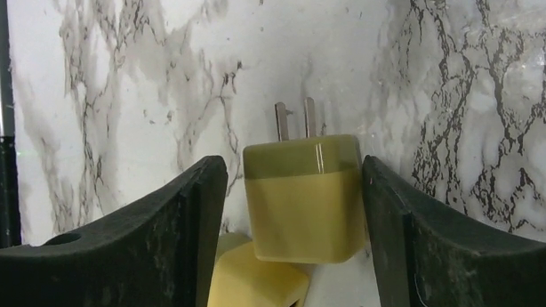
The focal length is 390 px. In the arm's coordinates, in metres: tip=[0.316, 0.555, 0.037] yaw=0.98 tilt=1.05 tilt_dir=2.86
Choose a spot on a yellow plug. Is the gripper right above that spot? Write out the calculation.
Yellow plug: at (302, 175)
Where the gripper would land: (292, 165)
Offset right in the image ≈ 0.009 m
Offset up in the image ≈ -0.004 m
Image right, in the arm's axes = (cos(yaw), sin(yaw)) = (cos(0.98), sin(0.98)) = (0.557, 0.830)
Image up, in the arm's axes = (-sin(yaw), cos(yaw)) = (-0.830, 0.557)
Move = offset right × image right + offset up × image up = 0.009 × (0.557, 0.830) + (-0.004) × (-0.830, 0.557) = (0.008, 0.005) m
Target = tip + move = (0.316, 0.555) + (0.008, 0.005) = (0.324, 0.560) m
Distance to move = √(0.008² + 0.005²) = 0.009 m
Lined up (within 0.02 m)? 0.009 < 0.02, so yes
